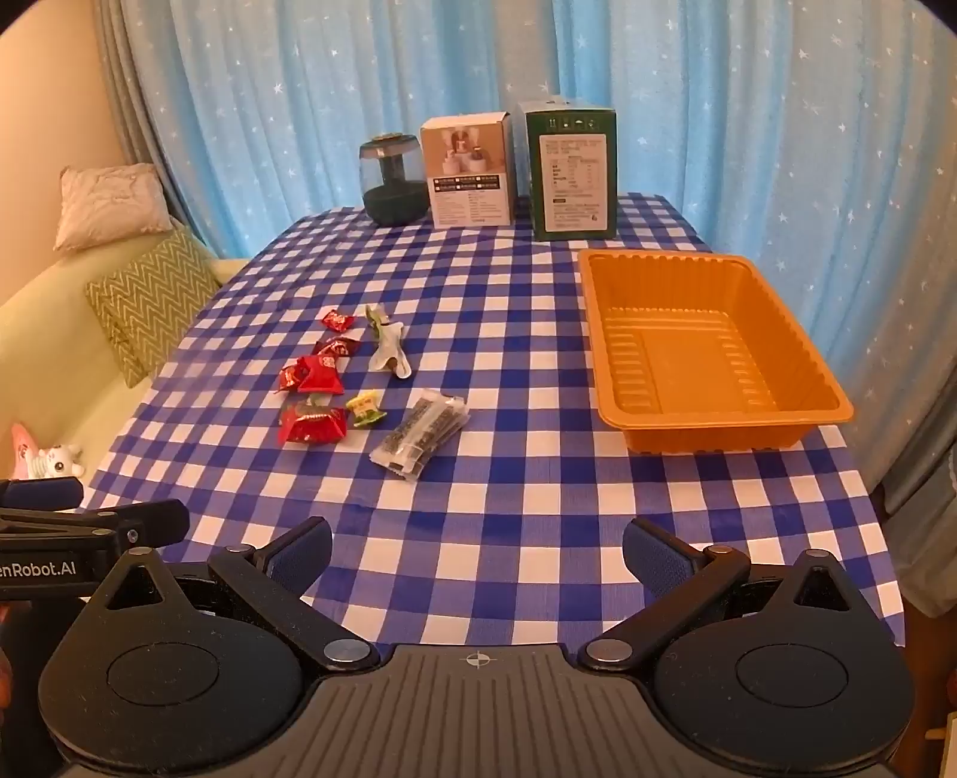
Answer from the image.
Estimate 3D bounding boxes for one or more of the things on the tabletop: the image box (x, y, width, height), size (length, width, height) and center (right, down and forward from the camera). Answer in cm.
1. clear plastic snack package: [370, 390, 99, 91]; [8.3, 4.3, 2.1]; [-4.5, 3.9, 36.9] cm

